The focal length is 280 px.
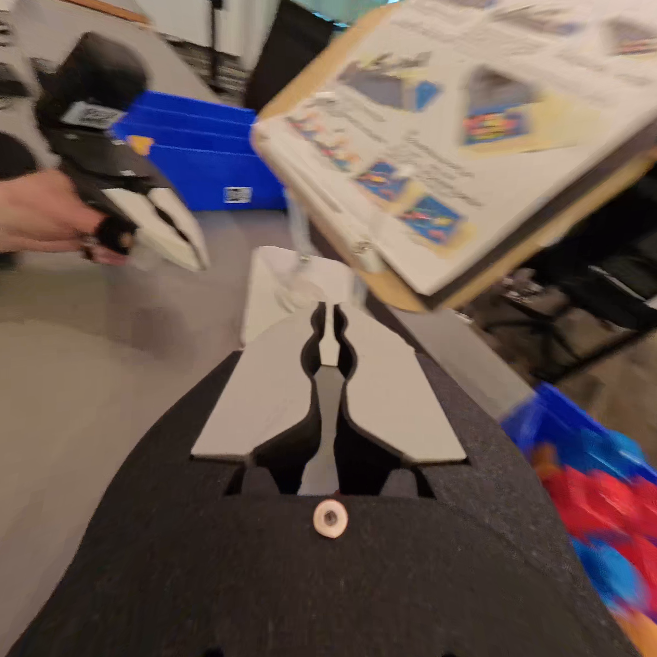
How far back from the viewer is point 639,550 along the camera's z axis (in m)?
0.20

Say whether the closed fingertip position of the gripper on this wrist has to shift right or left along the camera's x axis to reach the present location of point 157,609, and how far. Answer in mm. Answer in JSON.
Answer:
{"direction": "left", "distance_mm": 25}

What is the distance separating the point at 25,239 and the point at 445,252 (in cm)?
38.8

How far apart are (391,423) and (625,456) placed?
0.30 meters

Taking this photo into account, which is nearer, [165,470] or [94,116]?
[165,470]

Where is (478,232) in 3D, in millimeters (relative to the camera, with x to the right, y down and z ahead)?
(116, -74, 212)

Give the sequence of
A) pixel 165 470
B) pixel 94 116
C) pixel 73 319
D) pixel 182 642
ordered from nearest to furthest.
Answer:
pixel 182 642 < pixel 165 470 < pixel 94 116 < pixel 73 319

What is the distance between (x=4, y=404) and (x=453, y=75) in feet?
1.61

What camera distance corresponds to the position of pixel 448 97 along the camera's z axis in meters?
0.26

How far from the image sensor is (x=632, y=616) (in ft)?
0.56

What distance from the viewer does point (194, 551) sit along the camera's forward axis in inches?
1.76

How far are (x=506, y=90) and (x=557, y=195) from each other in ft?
0.37

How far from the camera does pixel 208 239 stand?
17.27 inches

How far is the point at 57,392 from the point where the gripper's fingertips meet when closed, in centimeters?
27.2

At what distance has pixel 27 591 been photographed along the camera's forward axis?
17.4 centimetres

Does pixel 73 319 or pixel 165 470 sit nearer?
pixel 165 470

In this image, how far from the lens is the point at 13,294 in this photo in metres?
0.29

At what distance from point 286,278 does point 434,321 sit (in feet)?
0.89

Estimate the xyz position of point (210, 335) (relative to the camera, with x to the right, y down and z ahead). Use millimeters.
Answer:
(-142, 9, 332)

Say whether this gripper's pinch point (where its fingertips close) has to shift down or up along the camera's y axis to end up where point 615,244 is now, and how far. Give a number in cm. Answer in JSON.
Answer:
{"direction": "up", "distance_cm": 42.6}

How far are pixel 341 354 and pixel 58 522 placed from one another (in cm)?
25.4

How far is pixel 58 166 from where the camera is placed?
22.2 cm

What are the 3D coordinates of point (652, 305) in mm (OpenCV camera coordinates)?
(2400, -168, 2041)

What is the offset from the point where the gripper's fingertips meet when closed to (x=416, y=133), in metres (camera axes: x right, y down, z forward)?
(0.081, -0.171, 0.115)

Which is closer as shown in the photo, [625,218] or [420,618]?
[420,618]

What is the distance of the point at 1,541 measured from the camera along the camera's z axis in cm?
18.4

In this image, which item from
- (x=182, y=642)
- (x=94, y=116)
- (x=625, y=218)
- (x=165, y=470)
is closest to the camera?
(x=182, y=642)
